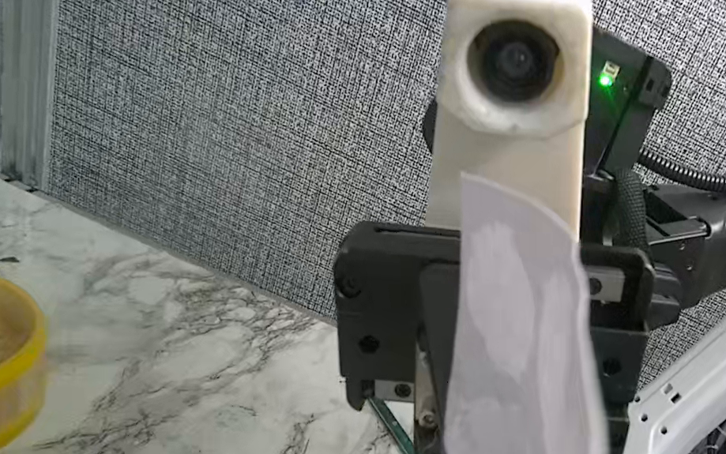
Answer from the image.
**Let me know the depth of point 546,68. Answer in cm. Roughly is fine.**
About 12 centimeters.

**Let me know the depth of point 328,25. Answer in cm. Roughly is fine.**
About 68 centimeters.

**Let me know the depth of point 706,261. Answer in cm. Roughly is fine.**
About 27 centimeters.

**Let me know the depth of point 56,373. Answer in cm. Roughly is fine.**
About 53 centimeters.

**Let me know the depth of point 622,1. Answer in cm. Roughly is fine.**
About 56 centimeters.

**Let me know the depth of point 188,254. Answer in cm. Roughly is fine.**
About 83 centimeters.

